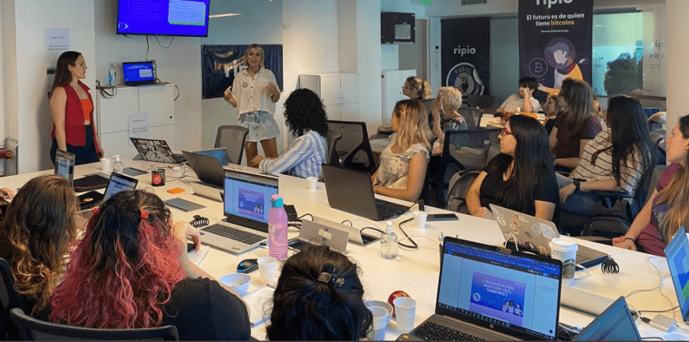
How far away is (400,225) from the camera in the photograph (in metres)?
3.41

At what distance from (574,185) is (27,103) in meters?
4.66

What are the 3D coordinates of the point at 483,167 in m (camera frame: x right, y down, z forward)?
(1.07, -0.03, 5.08)

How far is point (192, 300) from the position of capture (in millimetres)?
1913

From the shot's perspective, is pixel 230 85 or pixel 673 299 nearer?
pixel 673 299

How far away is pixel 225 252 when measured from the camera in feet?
10.00

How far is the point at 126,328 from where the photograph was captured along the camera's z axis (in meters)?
1.86

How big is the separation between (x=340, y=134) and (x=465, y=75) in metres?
6.67

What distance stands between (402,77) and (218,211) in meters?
7.30

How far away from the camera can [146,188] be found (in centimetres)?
433

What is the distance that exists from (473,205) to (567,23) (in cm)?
521

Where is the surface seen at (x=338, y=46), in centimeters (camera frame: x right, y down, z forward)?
(-9, -181, 954)

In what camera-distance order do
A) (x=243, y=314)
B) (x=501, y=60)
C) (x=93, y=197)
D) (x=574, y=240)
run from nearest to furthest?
(x=243, y=314) < (x=574, y=240) < (x=93, y=197) < (x=501, y=60)

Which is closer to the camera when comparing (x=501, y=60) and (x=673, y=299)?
(x=673, y=299)

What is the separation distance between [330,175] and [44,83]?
3.59 metres

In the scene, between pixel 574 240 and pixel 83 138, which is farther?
pixel 83 138

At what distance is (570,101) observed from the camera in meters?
5.62

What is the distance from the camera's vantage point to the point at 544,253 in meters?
2.59

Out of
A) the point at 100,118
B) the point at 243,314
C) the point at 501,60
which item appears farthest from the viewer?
the point at 501,60

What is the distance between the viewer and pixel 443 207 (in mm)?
5250

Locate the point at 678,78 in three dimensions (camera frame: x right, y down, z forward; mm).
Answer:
(2243, -619, 4422)

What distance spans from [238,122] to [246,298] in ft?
17.4

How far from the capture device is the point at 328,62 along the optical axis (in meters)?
9.37
